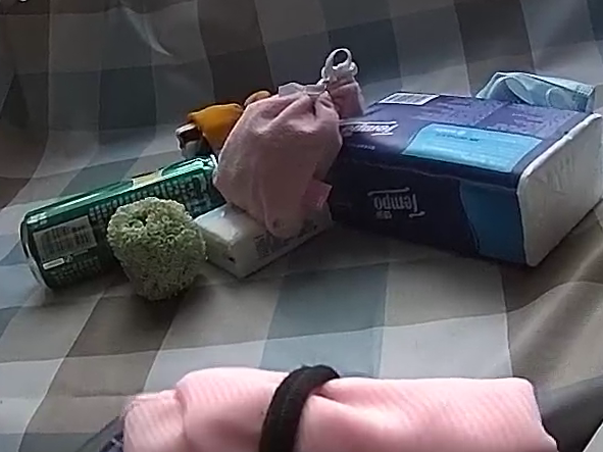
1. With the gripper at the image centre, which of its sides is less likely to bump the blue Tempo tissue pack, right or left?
left
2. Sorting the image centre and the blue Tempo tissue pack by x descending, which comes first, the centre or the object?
the object
